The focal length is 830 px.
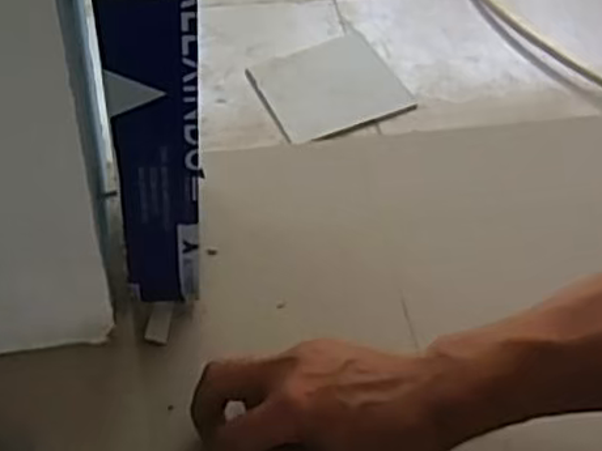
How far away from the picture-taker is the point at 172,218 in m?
0.48

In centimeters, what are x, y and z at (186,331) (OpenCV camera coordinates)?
(-7.5, 6.9, 55.1)

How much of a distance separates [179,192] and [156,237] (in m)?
0.05

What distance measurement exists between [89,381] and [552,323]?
0.28 metres

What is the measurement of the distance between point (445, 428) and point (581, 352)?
8.0 cm

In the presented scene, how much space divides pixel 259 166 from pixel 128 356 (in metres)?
0.18

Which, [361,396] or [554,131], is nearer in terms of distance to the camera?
[361,396]

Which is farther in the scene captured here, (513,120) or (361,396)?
(513,120)

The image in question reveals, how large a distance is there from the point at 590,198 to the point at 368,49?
22.3 centimetres

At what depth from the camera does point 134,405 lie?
52.0cm

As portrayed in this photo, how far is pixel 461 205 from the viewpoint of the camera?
25.71 inches

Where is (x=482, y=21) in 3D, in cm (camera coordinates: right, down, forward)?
(16.7, -18.8, 77.0)

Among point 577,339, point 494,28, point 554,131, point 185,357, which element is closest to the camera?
point 577,339

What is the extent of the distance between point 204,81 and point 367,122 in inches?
5.51

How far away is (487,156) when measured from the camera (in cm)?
67.4

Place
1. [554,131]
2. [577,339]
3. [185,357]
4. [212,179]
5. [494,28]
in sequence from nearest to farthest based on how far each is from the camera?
[577,339] → [185,357] → [212,179] → [554,131] → [494,28]

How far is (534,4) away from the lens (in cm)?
79.1

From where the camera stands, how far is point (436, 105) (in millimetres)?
697

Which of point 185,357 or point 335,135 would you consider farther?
point 335,135

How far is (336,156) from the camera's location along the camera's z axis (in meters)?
0.66

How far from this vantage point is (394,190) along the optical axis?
653mm

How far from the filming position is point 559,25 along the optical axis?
2.547ft

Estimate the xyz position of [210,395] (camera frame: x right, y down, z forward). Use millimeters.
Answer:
(-53, 97, 491)
